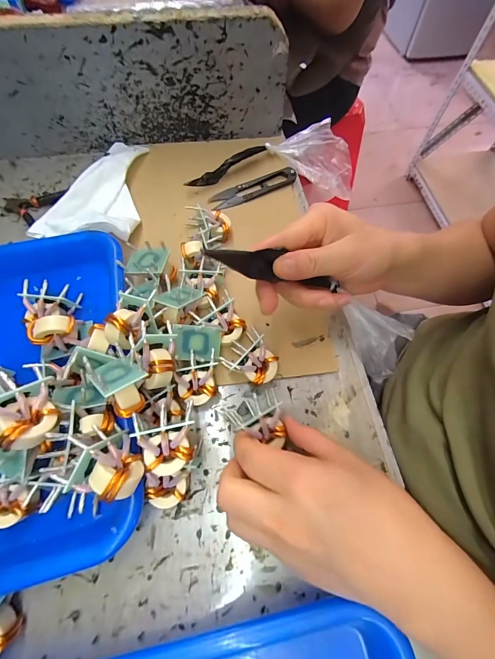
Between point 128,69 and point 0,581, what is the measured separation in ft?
1.350

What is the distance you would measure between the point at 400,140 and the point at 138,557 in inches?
65.29

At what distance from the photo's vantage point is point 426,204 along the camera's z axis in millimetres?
1222

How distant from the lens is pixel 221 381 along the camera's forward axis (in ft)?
0.868

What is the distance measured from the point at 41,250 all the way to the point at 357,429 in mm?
312

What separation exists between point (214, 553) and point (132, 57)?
1.395 ft

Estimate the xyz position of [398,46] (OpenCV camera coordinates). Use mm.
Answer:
(788, -1476, 1464)

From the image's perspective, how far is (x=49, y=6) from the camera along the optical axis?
47.7 cm

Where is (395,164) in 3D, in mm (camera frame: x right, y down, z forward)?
(644, -722, 1265)

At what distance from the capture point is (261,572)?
0.215 m

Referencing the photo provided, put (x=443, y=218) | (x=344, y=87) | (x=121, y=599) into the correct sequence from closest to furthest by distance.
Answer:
(x=121, y=599) < (x=344, y=87) < (x=443, y=218)

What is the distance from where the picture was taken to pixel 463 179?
119.5 centimetres

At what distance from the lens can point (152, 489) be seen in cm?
22.0

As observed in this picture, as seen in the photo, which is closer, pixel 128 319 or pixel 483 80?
pixel 128 319

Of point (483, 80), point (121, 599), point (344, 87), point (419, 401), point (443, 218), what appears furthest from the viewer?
point (443, 218)

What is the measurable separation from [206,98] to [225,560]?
426 mm

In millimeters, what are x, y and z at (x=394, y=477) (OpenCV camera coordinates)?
(109, 107, 232)

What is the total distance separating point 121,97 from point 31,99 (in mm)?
87

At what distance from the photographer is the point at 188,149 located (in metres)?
0.374

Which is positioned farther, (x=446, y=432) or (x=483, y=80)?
(x=483, y=80)

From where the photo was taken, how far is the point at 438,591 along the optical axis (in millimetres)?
158

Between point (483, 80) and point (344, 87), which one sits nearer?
point (344, 87)

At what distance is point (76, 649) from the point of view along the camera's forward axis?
203mm
